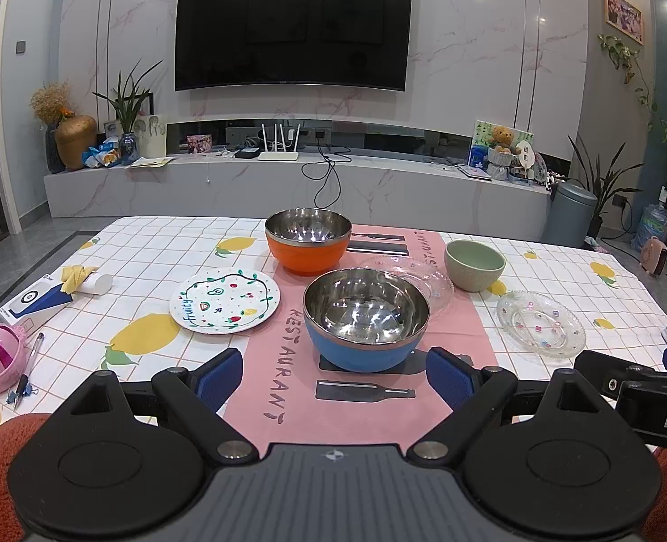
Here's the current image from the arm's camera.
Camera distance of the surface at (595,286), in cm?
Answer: Its depth is about 52.9 centimetres.
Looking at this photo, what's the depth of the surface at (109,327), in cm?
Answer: Estimated at 36.5 centimetres.
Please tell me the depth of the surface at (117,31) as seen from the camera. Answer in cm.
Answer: Looks like 132.6 centimetres.
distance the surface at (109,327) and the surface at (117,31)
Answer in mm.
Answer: Looks like 2100 millimetres.
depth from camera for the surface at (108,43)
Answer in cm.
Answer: It's 136.2 centimetres away.
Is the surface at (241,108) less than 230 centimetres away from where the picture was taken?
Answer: yes
